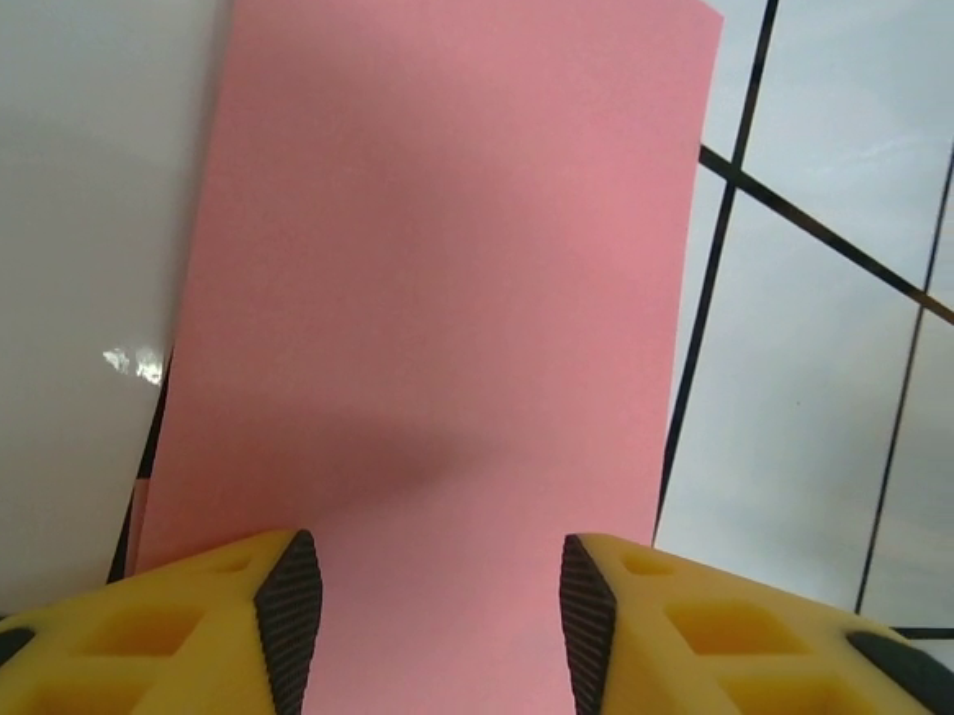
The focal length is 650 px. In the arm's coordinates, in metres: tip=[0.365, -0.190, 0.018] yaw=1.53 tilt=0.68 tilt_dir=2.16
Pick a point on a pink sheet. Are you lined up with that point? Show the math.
Pink sheet: pixel (424, 342)
Where the gripper would land, going straight down: (399, 536)
Gap right in the picture ≈ 0.005 m
Gap up in the picture ≈ 0.030 m
Picture right, in the arm's axes = (cos(yaw), sin(yaw)) = (cos(1.53), sin(1.53)) = (0.041, 0.999)
Picture up, in the arm's axes = (-sin(yaw), cos(yaw)) = (-0.999, 0.041)
Move = gap right * picture right + gap up * picture up = 0.005 * (0.041, 0.999) + 0.030 * (-0.999, 0.041) = (-0.030, 0.006) m
New position = tip + move = (0.365, -0.190) + (-0.030, 0.006) = (0.335, -0.184) m
Distance to move = sqrt((-0.030)^2 + 0.006^2) = 0.031 m
Lined up (within 0.02 m)? 0.031 >= 0.02, so no
